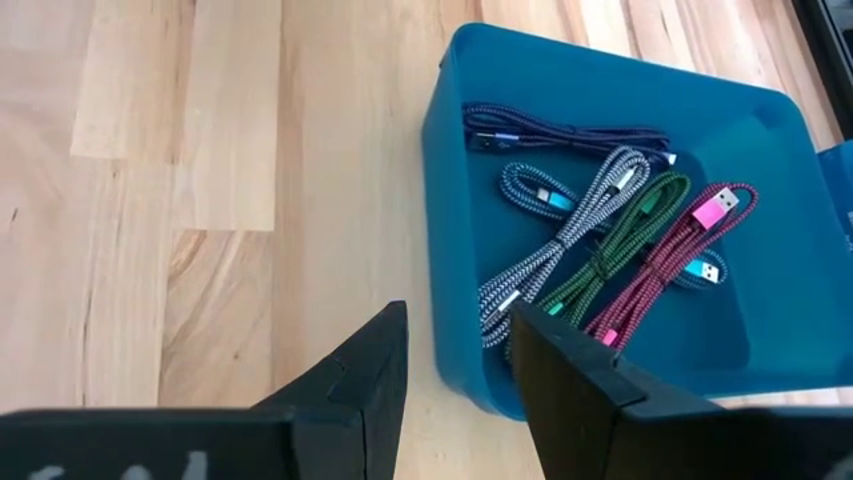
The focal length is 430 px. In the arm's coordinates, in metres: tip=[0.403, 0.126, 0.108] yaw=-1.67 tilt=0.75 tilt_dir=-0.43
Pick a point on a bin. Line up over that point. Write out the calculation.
Bin: at (447, 227)
Where the gripper would land: (373, 355)
Offset right in the picture ≈ 0.025 m
Offset up in the picture ≈ 0.057 m
Picture right, in the arm's axes = (cos(yaw), sin(yaw)) = (cos(-1.67), sin(-1.67)) = (-0.099, -0.995)
Picture up, in the arm's axes = (-sin(yaw), cos(yaw)) = (0.995, -0.099)
Move = offset right * picture right + offset up * picture up = 0.025 * (-0.099, -0.995) + 0.057 * (0.995, -0.099) = (0.054, -0.031) m
Goal = tip + move = (0.403, 0.126) + (0.054, -0.031) = (0.457, 0.095) m
Length of the move = sqrt(0.054^2 + (-0.031)^2) = 0.062 m
Lined up to begin with (within 0.02 m)? 0.062 >= 0.02, so no
